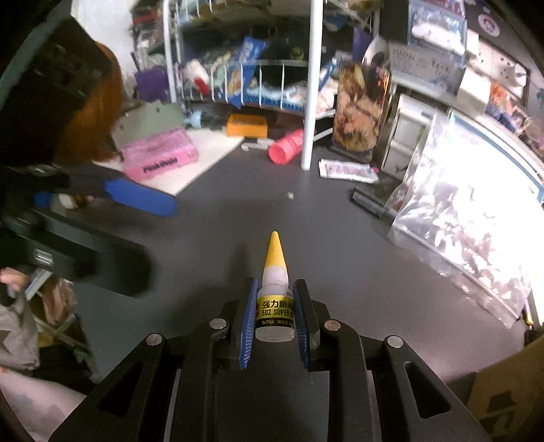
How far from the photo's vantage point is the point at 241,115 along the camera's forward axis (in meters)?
0.35

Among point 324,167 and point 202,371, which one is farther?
point 324,167

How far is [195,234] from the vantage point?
0.645 ft

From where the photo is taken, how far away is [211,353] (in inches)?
2.46

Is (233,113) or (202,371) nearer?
(202,371)

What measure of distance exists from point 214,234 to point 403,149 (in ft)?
0.89

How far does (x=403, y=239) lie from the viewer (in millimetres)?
181

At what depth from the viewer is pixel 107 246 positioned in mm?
52

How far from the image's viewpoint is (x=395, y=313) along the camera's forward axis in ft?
0.46

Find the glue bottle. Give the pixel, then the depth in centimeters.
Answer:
(274, 299), 11.0 centimeters

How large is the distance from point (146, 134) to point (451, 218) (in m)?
0.50

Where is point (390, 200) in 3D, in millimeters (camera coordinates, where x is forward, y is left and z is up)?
(220, -142, 38)

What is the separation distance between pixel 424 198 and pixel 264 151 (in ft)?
0.79

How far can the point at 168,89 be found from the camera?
37.2 cm

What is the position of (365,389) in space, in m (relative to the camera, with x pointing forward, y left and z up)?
(0.045, -0.028, -0.047)

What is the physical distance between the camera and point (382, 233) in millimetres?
197

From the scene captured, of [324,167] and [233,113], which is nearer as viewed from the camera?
[324,167]

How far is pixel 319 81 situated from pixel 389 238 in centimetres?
21.3

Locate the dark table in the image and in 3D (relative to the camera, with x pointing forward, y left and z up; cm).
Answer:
(306,221), at (20.9, -3.5, 1.1)
